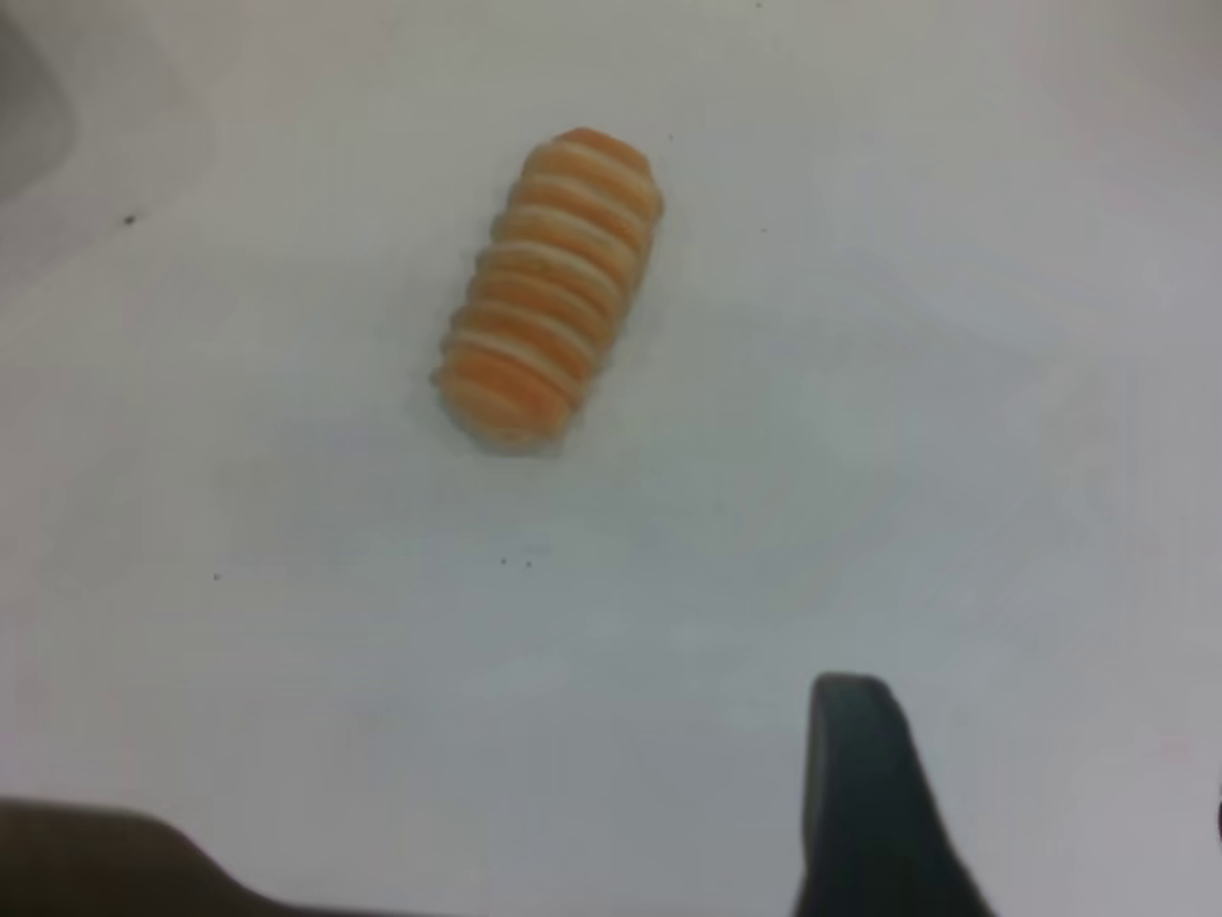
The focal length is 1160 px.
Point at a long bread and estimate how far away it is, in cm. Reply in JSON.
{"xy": [552, 285], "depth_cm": 45.4}
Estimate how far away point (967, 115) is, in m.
0.56
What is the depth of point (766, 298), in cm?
50.6
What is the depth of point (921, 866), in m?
0.09
